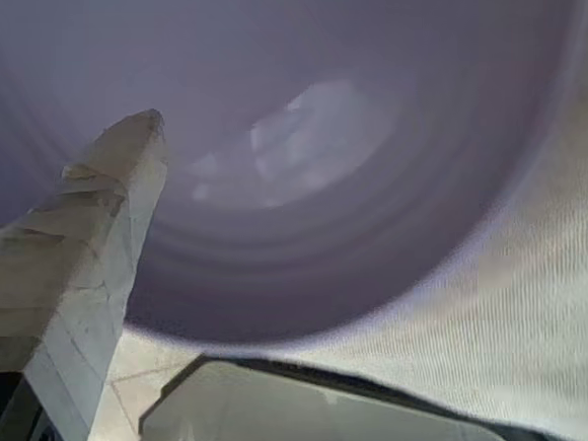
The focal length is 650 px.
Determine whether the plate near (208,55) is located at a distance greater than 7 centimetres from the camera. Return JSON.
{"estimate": true}
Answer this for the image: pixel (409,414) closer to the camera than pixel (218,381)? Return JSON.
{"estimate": true}
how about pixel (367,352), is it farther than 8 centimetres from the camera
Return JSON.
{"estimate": true}
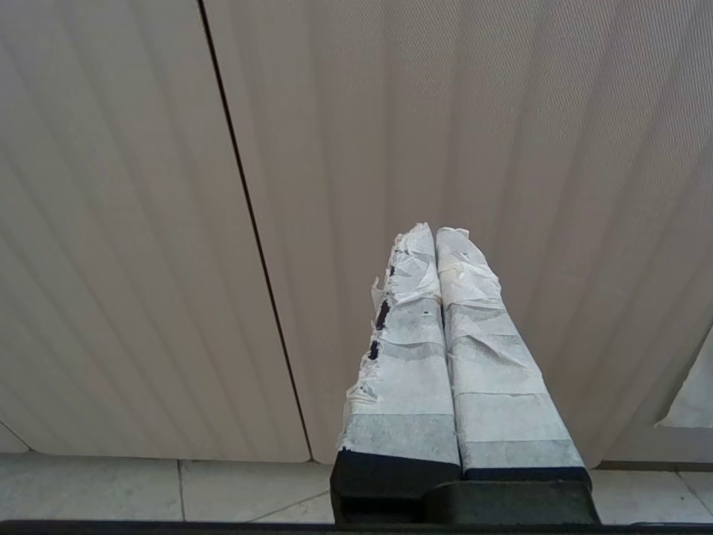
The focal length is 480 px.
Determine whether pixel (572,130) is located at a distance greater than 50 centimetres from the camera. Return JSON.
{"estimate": false}
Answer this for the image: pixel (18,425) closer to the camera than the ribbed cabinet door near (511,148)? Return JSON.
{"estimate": false}
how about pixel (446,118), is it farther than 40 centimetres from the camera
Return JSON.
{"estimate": false}
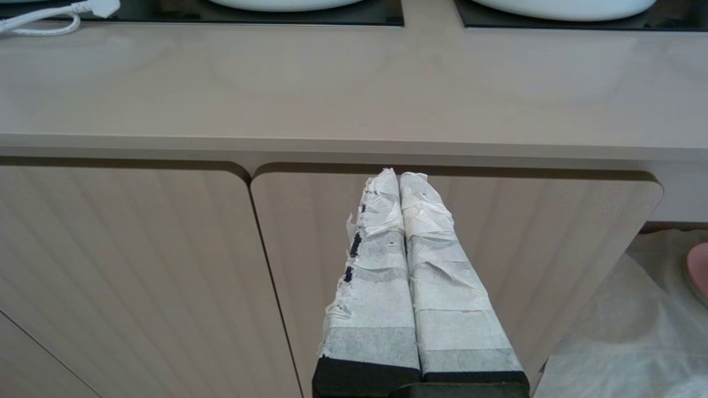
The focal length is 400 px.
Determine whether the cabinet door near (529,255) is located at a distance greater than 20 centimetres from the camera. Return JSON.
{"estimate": true}
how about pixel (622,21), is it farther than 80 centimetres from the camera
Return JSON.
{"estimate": false}
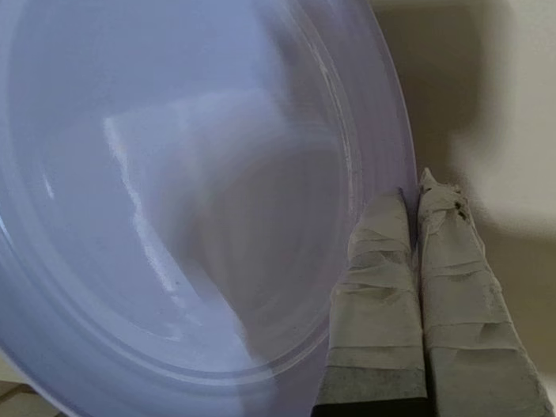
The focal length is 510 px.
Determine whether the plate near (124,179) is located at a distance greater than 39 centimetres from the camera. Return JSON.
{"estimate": false}
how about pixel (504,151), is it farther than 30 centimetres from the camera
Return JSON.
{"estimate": false}
